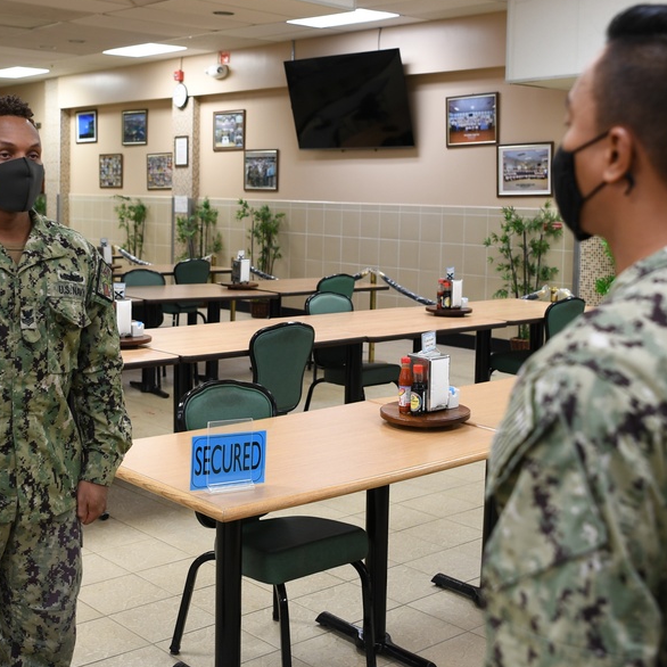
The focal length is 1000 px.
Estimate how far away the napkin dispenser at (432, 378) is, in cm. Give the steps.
Edges: (429, 352), (430, 412)
Actual size: about 21.8 cm
Apparent size = sqrt((430 - 429)^2 + (412 - 352)^2) = 60 px
Distance = focal length * actual size / apparent size = 1000 * 21.8 / 60 = 363.3 cm
